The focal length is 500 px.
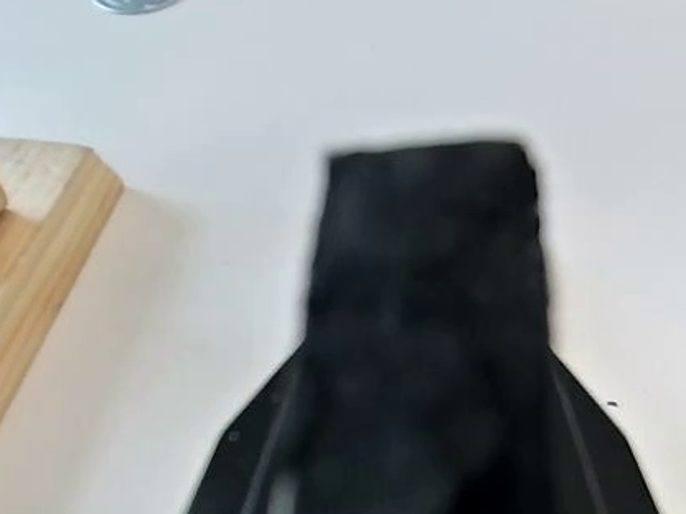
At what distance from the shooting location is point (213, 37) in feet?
0.957

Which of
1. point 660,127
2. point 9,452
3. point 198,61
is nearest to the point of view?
point 9,452

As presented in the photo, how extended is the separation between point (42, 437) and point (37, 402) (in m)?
0.013

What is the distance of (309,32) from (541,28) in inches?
5.08

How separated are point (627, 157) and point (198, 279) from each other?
7.65 inches

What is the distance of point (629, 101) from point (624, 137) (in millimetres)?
26

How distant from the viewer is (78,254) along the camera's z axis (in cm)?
21.2

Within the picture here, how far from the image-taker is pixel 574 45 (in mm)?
262

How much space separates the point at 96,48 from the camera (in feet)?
0.964

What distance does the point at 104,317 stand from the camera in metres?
0.202

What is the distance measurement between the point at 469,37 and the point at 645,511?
0.878ft

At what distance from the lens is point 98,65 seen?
287mm

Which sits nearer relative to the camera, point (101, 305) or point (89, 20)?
point (101, 305)

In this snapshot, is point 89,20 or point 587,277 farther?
point 89,20

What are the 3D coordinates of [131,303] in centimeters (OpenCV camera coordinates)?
(-8.0, 1.8, 20.4)

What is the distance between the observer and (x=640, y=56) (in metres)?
0.252

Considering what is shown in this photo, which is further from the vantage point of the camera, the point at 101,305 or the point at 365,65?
the point at 365,65

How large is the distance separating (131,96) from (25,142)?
65 mm

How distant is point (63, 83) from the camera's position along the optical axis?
0.919 ft

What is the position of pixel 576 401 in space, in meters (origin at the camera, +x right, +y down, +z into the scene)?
(0.035, 0.021, 0.070)

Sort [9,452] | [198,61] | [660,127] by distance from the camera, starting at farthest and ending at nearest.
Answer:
[198,61] > [660,127] > [9,452]

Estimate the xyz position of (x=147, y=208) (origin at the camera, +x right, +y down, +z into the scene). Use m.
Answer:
(-0.082, -0.020, 0.229)

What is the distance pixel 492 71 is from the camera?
0.257 metres
